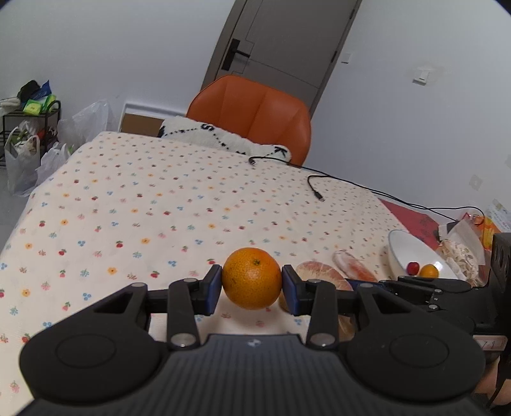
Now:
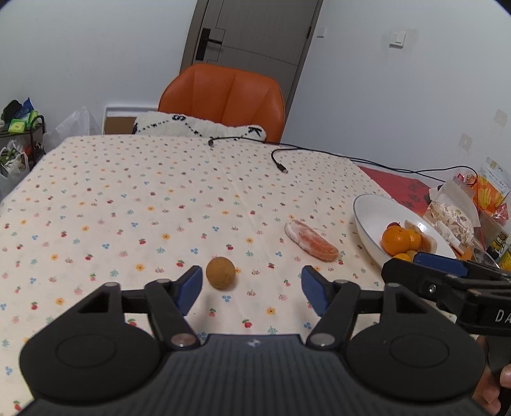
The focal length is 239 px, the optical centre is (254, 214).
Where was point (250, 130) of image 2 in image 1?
[276, 149]
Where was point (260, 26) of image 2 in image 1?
[288, 44]
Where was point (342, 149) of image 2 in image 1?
[355, 176]
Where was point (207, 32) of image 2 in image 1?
[236, 43]
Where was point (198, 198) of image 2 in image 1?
[254, 220]
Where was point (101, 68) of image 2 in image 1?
[126, 63]
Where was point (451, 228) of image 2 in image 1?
[459, 264]
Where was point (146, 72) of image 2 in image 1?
[170, 74]
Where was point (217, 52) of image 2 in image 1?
[243, 65]
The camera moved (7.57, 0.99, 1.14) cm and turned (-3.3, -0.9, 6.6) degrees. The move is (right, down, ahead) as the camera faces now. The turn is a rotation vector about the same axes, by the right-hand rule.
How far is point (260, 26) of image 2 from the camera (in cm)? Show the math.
Same point in image 1: (288, 44)
Lens distortion: too large to triangulate
Depth by eye: about 126.8 cm
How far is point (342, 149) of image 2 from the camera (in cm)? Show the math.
Same point in image 1: (355, 176)
Lens distortion: too large to triangulate
Depth by eye: about 127.0 cm
